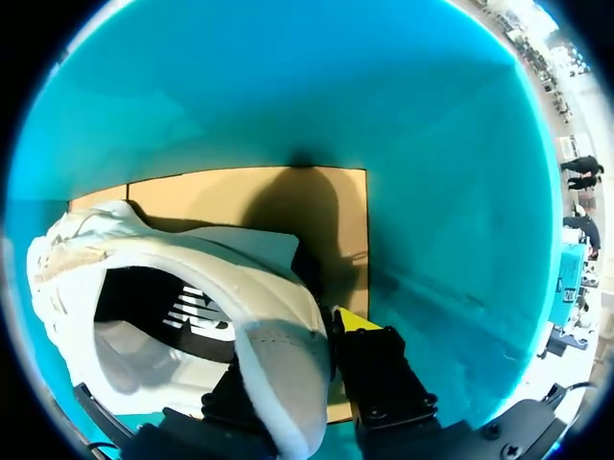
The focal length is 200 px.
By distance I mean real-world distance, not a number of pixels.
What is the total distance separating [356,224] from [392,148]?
6.6cm

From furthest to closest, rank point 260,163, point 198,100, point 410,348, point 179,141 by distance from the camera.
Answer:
point 260,163 > point 410,348 > point 179,141 > point 198,100

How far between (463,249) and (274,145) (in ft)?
0.346

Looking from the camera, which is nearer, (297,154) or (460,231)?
(460,231)

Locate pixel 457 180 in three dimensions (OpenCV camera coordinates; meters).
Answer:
(0.052, -0.021, 0.062)

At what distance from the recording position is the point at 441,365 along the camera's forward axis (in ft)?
0.225

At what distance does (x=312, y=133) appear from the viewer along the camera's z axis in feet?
0.304

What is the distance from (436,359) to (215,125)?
0.153 m

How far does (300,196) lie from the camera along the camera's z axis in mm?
143

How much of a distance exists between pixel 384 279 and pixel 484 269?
8.4 cm

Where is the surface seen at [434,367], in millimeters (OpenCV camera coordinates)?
(58, 67, 74)

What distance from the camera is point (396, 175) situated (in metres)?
0.108

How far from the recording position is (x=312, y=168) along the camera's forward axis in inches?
5.63

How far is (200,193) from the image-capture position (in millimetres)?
129

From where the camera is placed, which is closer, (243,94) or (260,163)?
(243,94)

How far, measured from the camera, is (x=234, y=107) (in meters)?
0.062

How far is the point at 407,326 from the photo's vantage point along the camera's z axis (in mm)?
103
